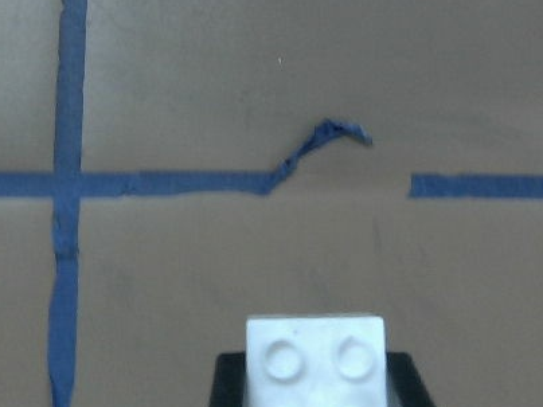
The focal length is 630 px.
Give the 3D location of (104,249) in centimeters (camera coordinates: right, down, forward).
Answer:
(-6.3, 1.7, 23.6)

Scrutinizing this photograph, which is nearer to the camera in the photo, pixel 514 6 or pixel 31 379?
pixel 31 379

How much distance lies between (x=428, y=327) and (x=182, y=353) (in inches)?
3.77

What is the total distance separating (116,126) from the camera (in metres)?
0.241

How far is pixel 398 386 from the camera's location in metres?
0.141

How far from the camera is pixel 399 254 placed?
0.250 metres

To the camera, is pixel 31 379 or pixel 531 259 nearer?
pixel 31 379

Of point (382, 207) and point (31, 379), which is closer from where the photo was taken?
point (31, 379)

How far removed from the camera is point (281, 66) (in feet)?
0.826

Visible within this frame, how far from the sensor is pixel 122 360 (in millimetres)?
233

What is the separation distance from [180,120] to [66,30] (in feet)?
0.188

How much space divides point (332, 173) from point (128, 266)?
0.286 ft

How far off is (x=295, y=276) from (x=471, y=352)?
0.076 metres

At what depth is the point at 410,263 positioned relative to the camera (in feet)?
0.821

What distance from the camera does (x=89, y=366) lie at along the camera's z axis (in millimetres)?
232

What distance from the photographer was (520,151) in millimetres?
261

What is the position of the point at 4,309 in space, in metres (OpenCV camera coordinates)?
(-0.097, 0.039, 0.230)

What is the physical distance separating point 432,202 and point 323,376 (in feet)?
0.421

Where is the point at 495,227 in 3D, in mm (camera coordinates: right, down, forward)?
(91, 10, 256)

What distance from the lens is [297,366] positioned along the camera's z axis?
0.143 metres
